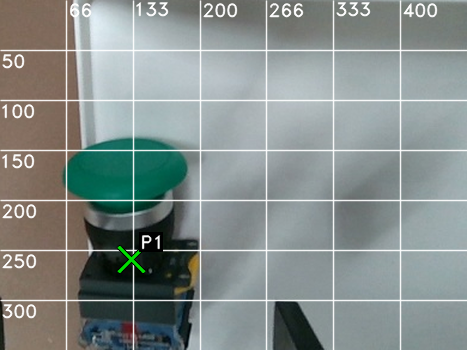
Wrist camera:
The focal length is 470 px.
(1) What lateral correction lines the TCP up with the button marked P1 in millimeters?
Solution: 3 left
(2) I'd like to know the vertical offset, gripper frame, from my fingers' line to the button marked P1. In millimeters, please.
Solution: 24 up
